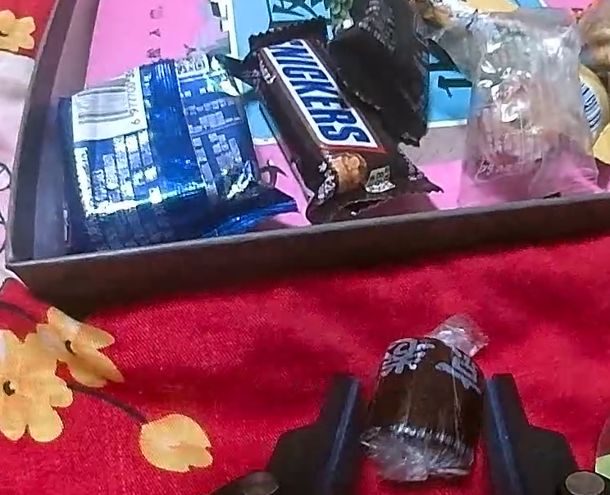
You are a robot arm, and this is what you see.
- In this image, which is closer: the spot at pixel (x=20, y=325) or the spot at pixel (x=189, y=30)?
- The spot at pixel (x=20, y=325) is nearer.
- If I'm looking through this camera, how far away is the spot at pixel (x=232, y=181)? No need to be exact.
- That's 129 mm.
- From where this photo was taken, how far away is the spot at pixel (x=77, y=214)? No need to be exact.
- It's about 122 mm away.
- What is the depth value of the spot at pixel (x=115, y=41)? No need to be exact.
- Its depth is about 181 mm.
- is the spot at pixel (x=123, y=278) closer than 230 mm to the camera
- yes
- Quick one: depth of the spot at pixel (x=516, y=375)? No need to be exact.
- About 133 mm.
